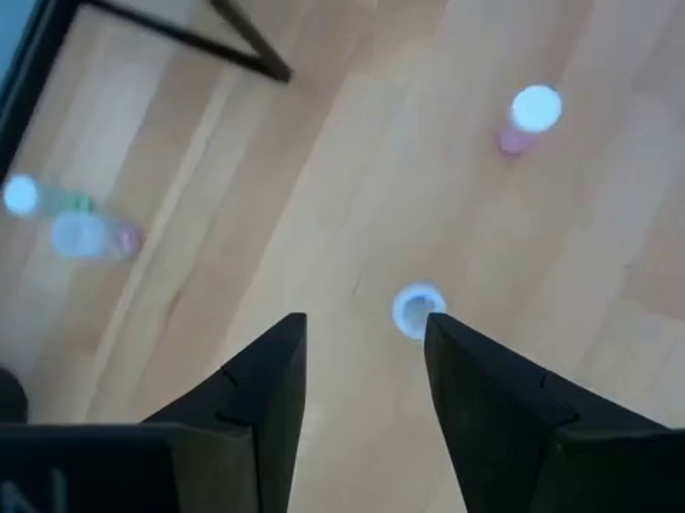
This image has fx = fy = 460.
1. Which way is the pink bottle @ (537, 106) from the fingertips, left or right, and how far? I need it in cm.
The side-to-side move that centers the gripper on the pink bottle @ (537, 106) is 11.2 cm right.
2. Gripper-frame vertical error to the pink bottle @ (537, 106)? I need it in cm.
The up/down offset of the pink bottle @ (537, 106) from the tool axis, in the gripper frame, is 4.9 cm up.
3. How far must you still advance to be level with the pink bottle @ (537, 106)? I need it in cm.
Counting only the direction the gripper points, the pink bottle @ (537, 106) is ahead of the jaw tips by 18.3 cm.
